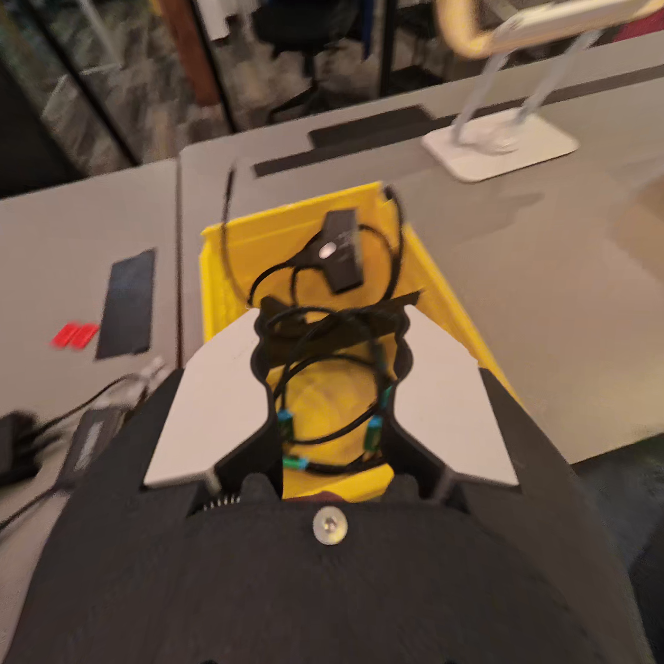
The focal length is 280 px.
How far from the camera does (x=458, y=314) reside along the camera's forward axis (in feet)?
0.76

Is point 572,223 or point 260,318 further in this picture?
point 572,223

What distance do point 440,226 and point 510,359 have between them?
0.739 feet

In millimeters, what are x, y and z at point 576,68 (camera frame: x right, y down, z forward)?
(549, -591, 625)

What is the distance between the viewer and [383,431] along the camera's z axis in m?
0.08

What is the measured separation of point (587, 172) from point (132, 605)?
67.8 cm

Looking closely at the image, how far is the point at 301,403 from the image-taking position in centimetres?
30.9

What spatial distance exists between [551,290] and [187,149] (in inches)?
28.54

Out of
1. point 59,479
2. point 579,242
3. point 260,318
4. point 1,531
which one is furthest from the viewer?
point 579,242

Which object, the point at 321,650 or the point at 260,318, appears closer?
the point at 321,650

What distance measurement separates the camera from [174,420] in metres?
0.07

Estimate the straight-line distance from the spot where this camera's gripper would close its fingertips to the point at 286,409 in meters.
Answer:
0.17

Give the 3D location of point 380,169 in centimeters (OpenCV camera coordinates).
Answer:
(8.9, -29.7, 50.8)

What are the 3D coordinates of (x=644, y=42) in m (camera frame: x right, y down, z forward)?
(0.734, -0.679, 0.654)

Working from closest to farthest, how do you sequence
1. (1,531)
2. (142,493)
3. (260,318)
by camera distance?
1. (142,493)
2. (260,318)
3. (1,531)

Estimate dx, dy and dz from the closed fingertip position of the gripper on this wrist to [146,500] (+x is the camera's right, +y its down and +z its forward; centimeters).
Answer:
(-3.8, 4.4, -8.6)

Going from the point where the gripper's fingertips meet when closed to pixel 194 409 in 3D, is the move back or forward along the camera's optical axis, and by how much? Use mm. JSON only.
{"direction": "back", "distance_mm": 67}

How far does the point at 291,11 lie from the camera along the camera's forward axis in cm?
146.3

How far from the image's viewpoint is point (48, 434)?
0.32 metres

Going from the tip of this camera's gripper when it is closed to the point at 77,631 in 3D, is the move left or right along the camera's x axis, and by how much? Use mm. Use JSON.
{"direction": "left", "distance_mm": 35}

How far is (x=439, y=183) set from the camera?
473mm

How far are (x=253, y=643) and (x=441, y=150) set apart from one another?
642mm

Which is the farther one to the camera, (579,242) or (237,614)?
(579,242)

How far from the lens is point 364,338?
0.30m

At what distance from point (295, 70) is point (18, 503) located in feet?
10.89

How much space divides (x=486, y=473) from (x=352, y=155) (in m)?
0.60

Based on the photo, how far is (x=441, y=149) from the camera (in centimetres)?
51.5
